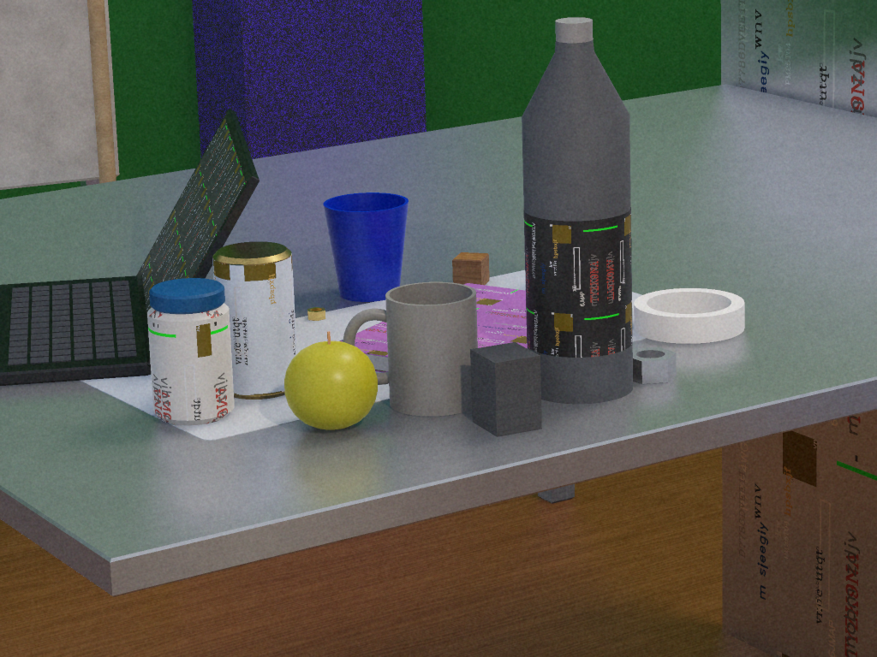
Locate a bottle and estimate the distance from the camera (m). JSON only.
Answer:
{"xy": [578, 225], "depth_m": 2.143}

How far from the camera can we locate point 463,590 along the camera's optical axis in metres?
3.912

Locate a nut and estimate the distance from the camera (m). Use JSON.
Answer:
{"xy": [316, 314], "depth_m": 2.449}

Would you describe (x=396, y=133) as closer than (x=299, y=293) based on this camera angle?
No

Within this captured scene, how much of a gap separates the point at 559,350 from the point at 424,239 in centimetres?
58.6

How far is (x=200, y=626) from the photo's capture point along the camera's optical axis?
3.810 metres

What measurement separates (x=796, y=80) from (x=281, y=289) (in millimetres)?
1348

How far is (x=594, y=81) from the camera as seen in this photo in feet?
6.996

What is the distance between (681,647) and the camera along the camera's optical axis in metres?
3.682

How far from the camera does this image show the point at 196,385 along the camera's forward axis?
2.145 m

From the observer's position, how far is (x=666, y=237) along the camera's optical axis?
2.717m

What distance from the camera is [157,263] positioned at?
2501 millimetres

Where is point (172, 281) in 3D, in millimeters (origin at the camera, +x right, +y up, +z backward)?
(-218, 38, -2174)

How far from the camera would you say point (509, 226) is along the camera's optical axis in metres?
2.785

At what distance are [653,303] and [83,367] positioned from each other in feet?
1.700

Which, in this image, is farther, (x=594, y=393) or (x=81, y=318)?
(x=81, y=318)

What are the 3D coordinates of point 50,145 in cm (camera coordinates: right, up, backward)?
(-63.0, 29.7, -431.5)

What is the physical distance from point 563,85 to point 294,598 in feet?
6.223
